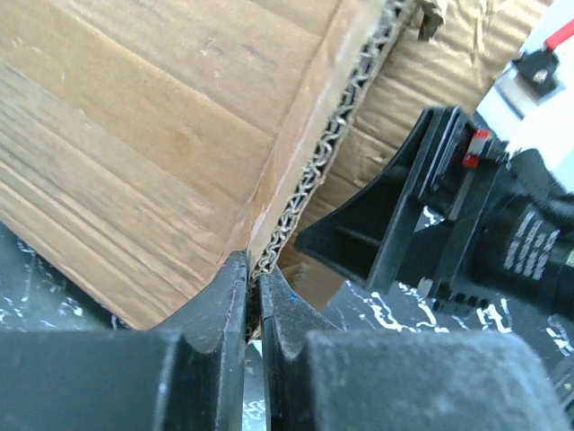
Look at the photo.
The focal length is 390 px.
the spot at pixel [74, 312] depth beyond the spot at pixel [482, 167]: 10 cm.
range the spot at pixel [147, 65] to the spot at pixel [221, 50]: 4 cm.
foreground pick, the spot at pixel [147, 65] vs the spot at pixel [15, 213]: The spot at pixel [147, 65].
the spot at pixel [61, 46] compared to the spot at pixel [221, 50], nearer: The spot at pixel [221, 50].
the spot at pixel [465, 249] z distance from camera: 20 cm.
